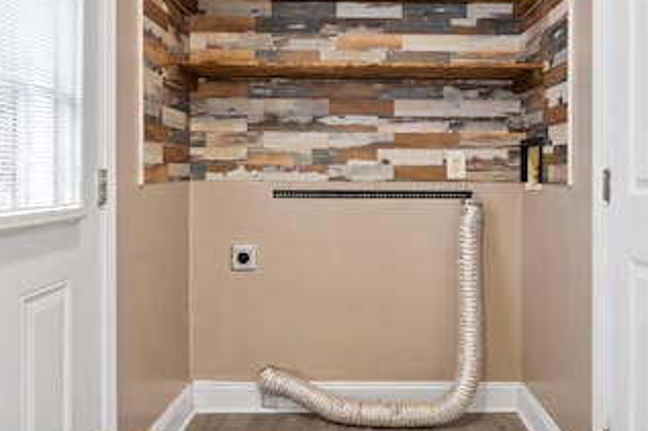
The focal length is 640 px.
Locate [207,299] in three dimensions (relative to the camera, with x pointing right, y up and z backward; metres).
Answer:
(-0.50, -0.36, -2.88)

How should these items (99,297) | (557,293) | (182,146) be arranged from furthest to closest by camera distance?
(182,146)
(557,293)
(99,297)

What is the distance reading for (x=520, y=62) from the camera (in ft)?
8.57

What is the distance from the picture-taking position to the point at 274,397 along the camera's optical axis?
2.84 meters

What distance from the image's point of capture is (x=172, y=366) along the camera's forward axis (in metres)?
2.63

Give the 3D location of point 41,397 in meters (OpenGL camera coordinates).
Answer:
(-0.67, -0.43, -1.61)

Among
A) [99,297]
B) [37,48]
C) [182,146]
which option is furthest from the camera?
[182,146]

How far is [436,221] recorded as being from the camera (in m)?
2.80

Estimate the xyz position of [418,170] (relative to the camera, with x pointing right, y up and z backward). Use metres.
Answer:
(0.42, 0.20, -2.80)

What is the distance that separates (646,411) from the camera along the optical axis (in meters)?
1.63

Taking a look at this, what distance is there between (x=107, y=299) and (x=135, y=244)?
279 mm

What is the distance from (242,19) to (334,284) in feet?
4.06

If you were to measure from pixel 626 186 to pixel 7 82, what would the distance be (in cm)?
158

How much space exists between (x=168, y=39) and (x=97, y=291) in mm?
1082

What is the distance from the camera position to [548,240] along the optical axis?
7.86 feet

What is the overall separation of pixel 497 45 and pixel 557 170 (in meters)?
0.76

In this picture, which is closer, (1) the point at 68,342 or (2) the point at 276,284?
(1) the point at 68,342

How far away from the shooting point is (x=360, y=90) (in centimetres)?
279

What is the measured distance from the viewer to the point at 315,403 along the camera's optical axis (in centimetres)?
270

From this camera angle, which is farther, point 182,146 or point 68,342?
point 182,146

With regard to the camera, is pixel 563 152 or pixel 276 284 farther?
pixel 276 284

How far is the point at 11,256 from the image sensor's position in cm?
146

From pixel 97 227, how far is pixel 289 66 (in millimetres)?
1039
